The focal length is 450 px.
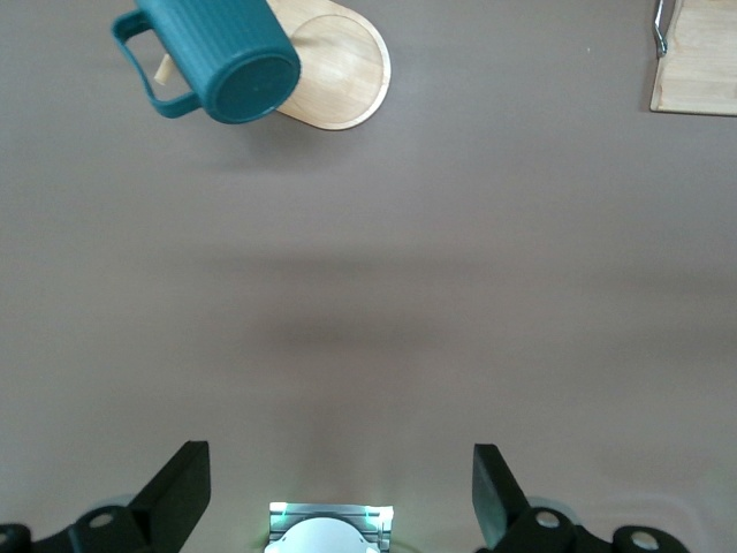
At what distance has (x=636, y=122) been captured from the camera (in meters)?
0.561

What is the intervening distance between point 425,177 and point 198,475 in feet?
1.598

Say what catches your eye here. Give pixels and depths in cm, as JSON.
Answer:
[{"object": "cup", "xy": [225, 55], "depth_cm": 27.3}]

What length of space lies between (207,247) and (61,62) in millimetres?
266

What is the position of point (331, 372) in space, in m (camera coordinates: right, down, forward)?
(-0.059, 0.132, 0.644)

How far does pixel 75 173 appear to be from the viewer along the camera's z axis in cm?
55.2

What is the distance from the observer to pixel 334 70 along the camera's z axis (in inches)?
20.71

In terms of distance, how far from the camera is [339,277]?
60.4 centimetres

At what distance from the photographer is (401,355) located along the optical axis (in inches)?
25.21

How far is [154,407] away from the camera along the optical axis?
0.649m

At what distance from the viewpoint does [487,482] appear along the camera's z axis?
129mm

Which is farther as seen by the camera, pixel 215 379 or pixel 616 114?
pixel 215 379

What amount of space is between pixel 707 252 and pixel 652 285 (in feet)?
0.277

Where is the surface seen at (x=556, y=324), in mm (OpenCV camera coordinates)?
(264, 61, 636)

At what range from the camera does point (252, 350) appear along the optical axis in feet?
2.064

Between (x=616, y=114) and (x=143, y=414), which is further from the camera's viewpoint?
(x=143, y=414)

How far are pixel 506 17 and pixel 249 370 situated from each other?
56.3 cm

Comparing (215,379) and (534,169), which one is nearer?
(534,169)
